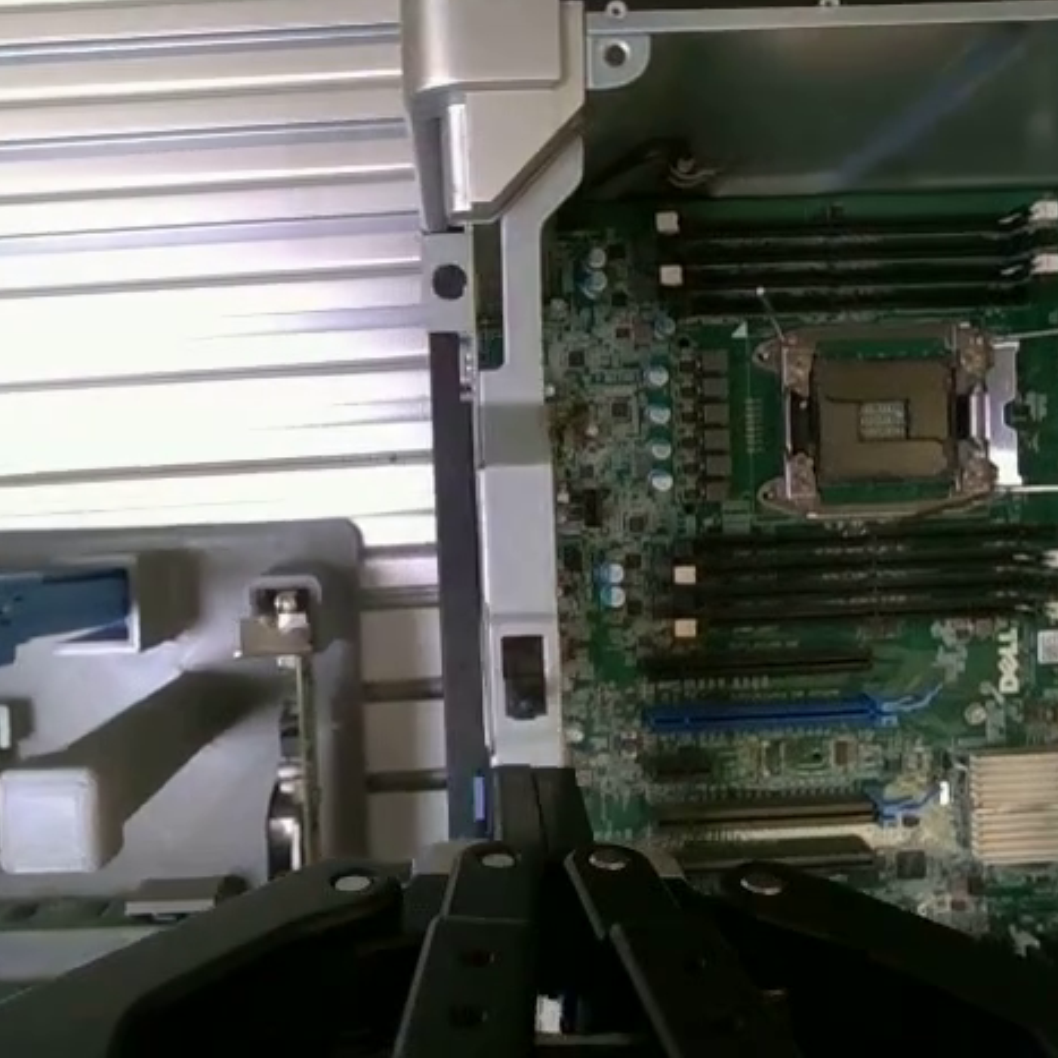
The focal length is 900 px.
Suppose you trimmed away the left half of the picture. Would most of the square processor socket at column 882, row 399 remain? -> yes
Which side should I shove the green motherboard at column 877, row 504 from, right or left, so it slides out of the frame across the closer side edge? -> left
